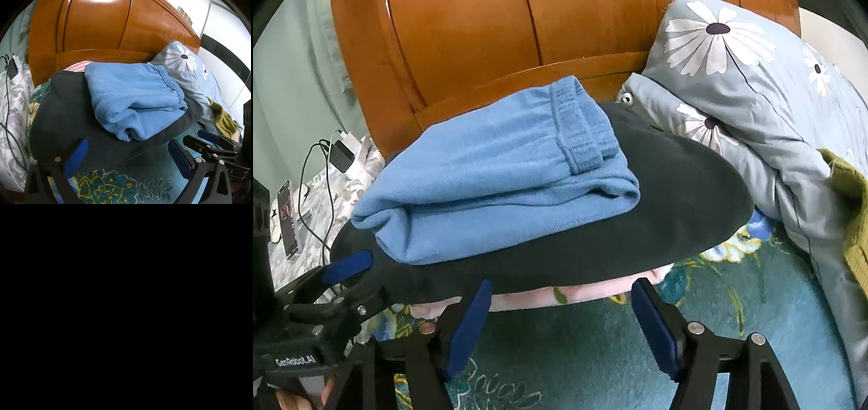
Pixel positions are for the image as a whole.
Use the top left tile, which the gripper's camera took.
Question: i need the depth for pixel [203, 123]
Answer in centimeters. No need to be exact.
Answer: 30cm

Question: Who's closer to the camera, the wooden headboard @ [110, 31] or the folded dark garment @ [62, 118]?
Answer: the folded dark garment

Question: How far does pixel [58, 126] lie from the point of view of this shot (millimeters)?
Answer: 101mm

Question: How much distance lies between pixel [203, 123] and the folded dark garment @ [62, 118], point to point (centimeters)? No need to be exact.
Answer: 45cm

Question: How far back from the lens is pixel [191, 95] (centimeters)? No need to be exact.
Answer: 38cm

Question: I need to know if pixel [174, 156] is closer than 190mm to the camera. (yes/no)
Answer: yes

